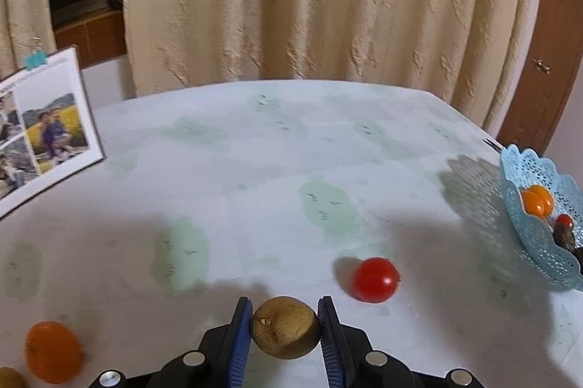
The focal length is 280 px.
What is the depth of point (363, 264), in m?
0.170
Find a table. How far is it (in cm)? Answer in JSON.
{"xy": [242, 168], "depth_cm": 25.9}
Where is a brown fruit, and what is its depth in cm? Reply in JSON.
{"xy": [286, 327], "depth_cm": 10.3}
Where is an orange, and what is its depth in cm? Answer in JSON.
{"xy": [54, 351], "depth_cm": 10.6}
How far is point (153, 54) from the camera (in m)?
0.455
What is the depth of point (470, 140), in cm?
35.8
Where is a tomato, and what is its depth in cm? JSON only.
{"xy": [374, 279], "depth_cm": 16.1}
